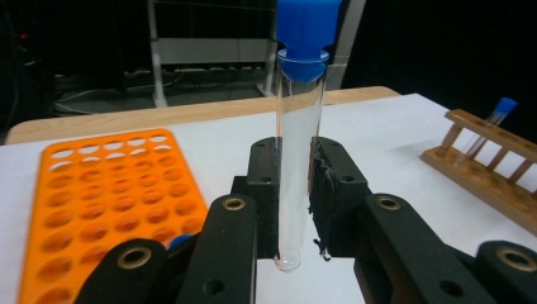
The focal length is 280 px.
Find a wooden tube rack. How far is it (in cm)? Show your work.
Pixel: (494, 186)
Edge pixels: (477, 195), (516, 136)
Size in pixels = sqrt((516 - 477)^2 + (195 - 136)^2) = 71 px
True size: about 8.9 cm
Depth = focal length * true size / size in pixels = 280 * 8.9 / 71 = 35.1 cm
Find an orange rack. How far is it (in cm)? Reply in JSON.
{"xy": [118, 194], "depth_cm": 23.5}
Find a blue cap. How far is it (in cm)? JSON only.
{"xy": [505, 104], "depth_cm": 33.9}
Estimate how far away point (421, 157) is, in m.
0.437
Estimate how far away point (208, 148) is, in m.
0.383
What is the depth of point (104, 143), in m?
0.289
